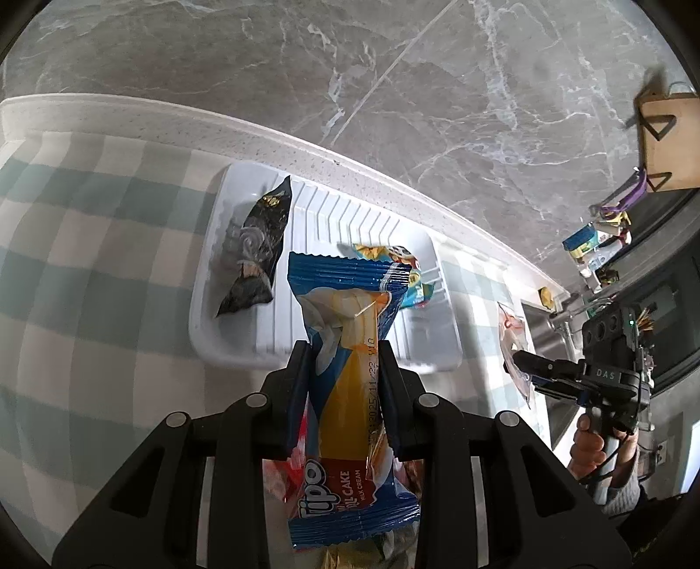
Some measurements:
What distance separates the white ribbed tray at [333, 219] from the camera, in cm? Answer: 30.1cm
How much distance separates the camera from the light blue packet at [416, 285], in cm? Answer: 25.4cm
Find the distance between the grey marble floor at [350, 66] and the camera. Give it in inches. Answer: 7.1in
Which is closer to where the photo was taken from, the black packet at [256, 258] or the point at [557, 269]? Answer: the black packet at [256, 258]
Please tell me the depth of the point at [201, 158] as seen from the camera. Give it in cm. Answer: 22.0cm
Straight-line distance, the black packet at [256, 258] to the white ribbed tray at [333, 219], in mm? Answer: 133mm
